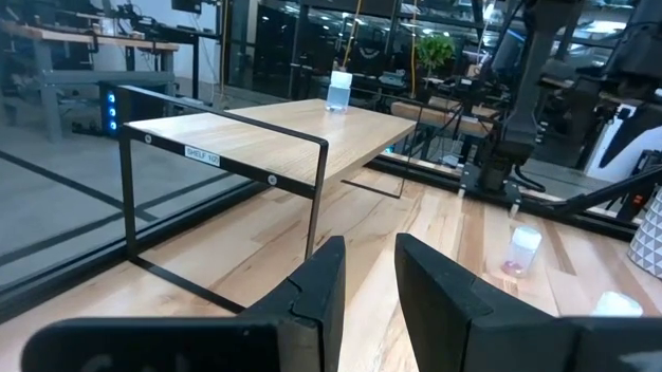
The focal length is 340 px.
farther from lens, point column 388, row 88 or point column 374, row 115: point column 388, row 88
depth of point column 222, row 19: 3.75 metres
farthest of point column 183, row 45 and point column 169, row 217: point column 183, row 45
point column 44, row 59 compared to point column 87, row 123, nearer: point column 44, row 59
dist point column 388, row 88 to point column 44, row 59: 2.81 metres
